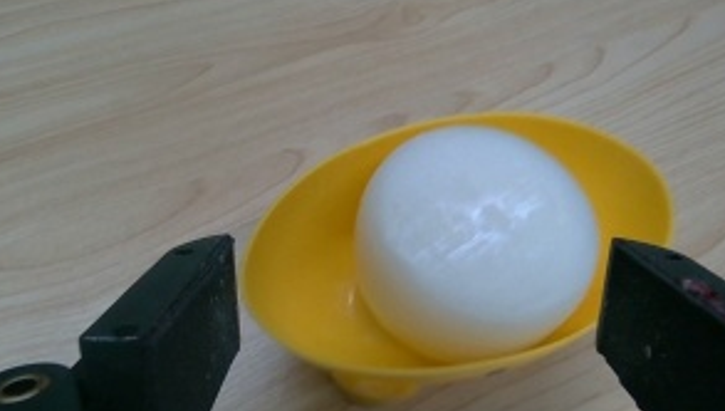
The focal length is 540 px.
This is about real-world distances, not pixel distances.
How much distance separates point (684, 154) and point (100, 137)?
0.25 meters

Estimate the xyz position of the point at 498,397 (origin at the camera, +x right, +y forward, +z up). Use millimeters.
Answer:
(46, 177, -65)

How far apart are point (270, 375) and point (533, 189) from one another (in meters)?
0.10

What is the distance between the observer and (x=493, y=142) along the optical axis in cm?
15.3

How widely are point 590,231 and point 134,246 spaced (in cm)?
15.4

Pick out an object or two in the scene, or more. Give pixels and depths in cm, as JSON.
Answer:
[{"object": "ball", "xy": [476, 241], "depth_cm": 13.4}, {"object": "bowl", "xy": [300, 278], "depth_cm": 15.5}]

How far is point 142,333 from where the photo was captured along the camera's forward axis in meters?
0.07

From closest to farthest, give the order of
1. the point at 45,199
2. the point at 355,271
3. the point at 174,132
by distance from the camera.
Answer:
the point at 355,271, the point at 45,199, the point at 174,132

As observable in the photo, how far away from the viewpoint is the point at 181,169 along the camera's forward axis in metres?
0.22

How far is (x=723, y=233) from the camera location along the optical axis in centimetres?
22.0

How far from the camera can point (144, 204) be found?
0.21 meters

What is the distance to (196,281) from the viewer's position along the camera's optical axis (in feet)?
0.27

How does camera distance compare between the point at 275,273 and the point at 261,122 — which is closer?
the point at 275,273

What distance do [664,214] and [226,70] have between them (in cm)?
18.7

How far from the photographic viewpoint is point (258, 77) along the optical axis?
0.25 meters

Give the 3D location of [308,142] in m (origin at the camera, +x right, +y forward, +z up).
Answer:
(-0.023, 0.230, 0.026)

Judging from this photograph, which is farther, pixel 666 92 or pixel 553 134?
pixel 666 92

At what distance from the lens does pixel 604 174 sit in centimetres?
17.1
